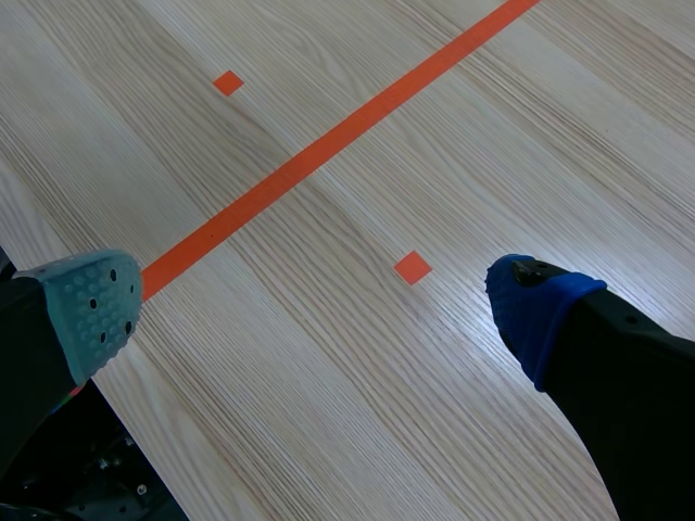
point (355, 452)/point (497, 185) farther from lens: Point (497, 185)
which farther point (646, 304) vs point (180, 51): Point (180, 51)
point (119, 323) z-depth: 9.9 centimeters
